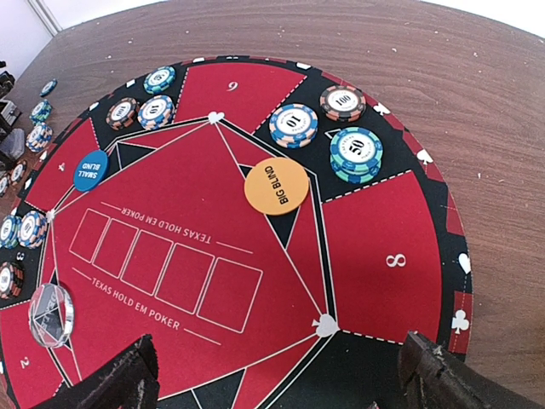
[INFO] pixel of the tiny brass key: not in view
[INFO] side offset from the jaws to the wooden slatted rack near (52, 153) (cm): wooden slatted rack not found
[INFO] the blue button approach depth from fingertips (cm): 18.3
